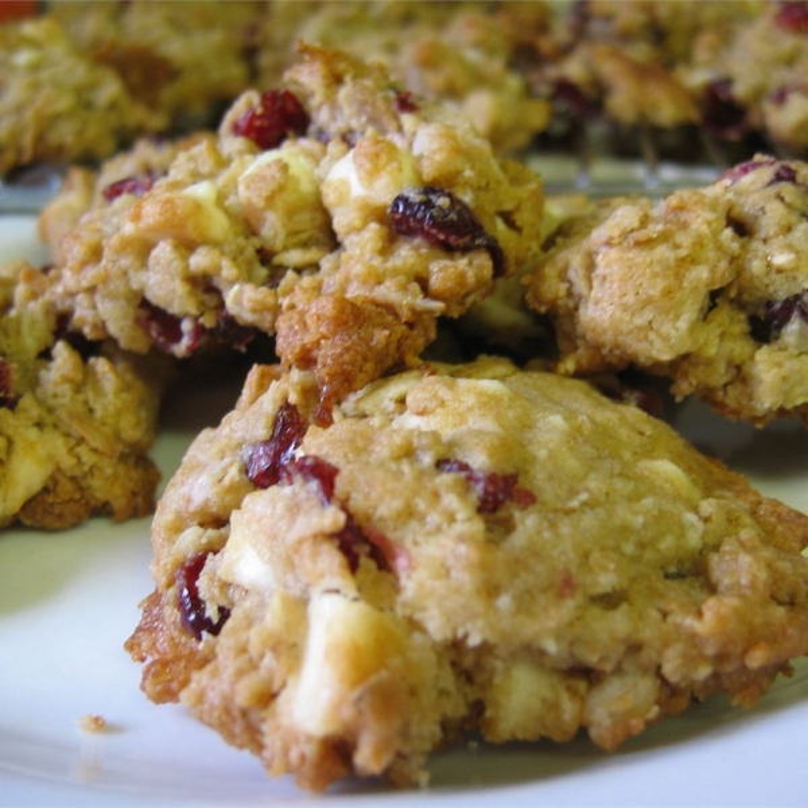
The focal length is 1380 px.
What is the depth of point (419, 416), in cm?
15.2
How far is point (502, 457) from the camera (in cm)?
14.4
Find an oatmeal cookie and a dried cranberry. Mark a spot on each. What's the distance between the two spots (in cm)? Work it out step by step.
Oatmeal cookie: at (306, 230), depth ≈ 17.1 cm
Dried cranberry: at (442, 222), depth ≈ 16.2 cm
Offset across the image ≈ 1.7 cm
Depth offset = 17.1 - 16.2 = 0.9 cm
Total distance = sqrt(offset across the image^2 + depth offset^2) = sqrt(1.7^2 + 0.9^2) = 1.9 cm
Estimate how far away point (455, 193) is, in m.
0.17
